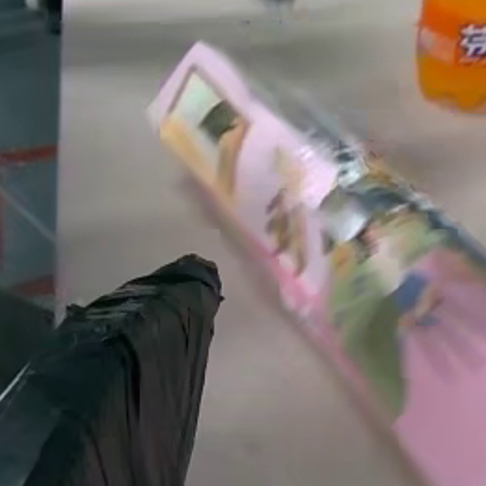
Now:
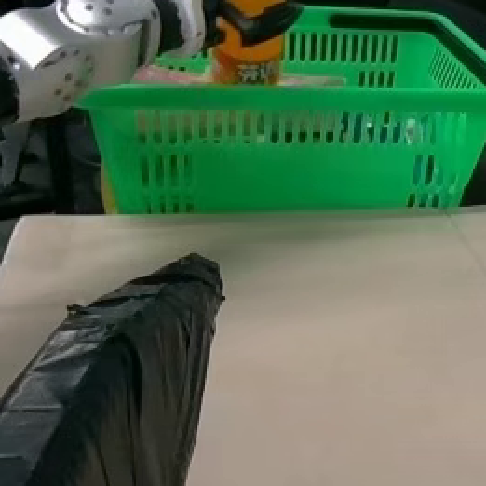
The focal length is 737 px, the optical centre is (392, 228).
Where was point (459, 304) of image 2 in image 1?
out of view
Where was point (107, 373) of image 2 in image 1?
on the gripper
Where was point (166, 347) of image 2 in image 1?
on the gripper
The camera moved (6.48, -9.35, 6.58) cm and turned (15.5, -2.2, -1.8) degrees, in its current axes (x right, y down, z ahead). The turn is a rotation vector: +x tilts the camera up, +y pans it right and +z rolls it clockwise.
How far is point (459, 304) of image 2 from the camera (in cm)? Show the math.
In image 1: out of view, so can't triangulate
Estimated depth: about 55.4 cm
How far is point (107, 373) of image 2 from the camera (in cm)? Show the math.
In image 1: it moves with the camera, so can't triangulate
Estimated depth: about 6.8 cm
